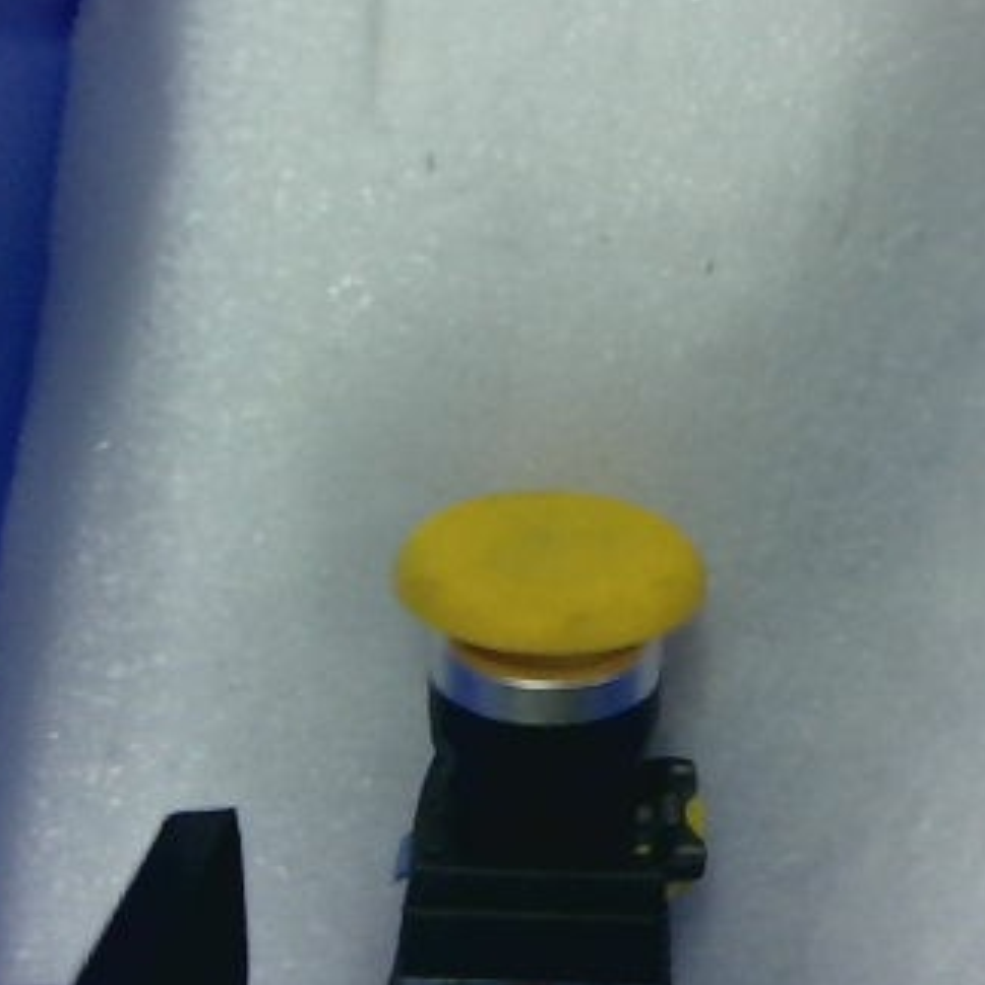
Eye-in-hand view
To bring the tool in line with the yellow-capped button, nudge it left.
The axial distance from the jaws to the yellow-capped button is 1.4 cm.
